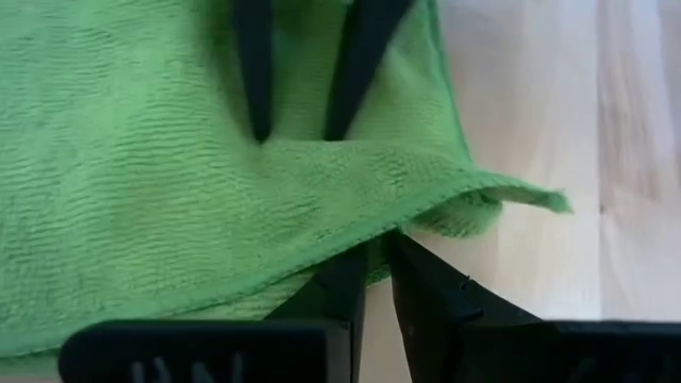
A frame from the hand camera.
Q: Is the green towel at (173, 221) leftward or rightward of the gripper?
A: Left
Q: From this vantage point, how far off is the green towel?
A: Approx. 100 mm
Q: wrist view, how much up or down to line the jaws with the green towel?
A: Up: 14 mm
